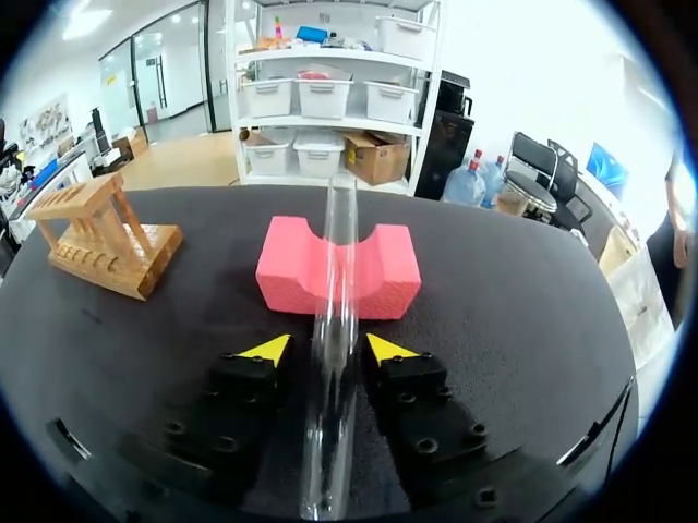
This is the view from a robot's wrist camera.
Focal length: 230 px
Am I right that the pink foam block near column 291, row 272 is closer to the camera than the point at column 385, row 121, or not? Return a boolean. true
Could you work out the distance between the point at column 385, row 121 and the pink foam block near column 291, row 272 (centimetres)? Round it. roughly 132 centimeters
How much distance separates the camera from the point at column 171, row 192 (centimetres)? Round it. roughly 22 centimeters
